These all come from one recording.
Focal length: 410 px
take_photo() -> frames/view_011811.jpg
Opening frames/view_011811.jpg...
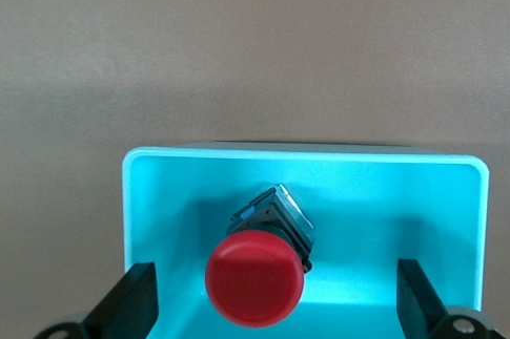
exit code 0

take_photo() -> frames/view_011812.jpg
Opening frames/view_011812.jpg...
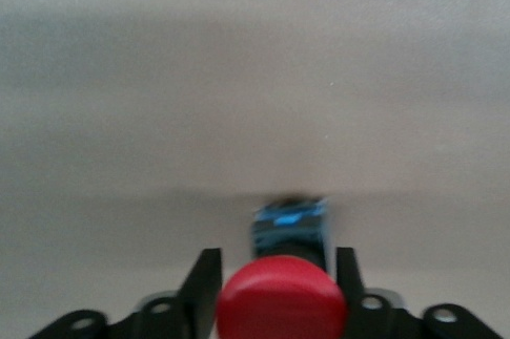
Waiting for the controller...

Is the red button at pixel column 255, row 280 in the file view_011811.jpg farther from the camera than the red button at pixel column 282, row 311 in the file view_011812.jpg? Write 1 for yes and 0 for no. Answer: 1
